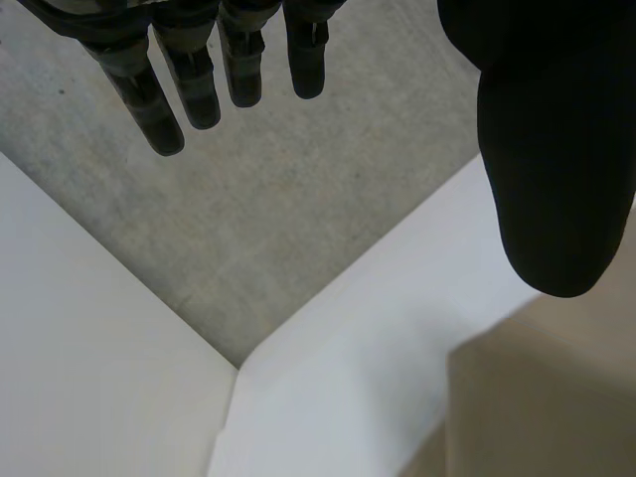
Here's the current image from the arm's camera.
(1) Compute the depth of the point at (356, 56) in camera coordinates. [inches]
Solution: 21.9 inches
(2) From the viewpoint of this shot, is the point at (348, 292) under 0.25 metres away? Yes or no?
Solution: no
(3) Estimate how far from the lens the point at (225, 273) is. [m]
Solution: 0.620 metres
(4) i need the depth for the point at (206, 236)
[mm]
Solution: 604 millimetres
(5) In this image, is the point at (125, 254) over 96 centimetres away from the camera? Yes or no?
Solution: no
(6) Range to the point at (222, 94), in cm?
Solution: 55.7 centimetres
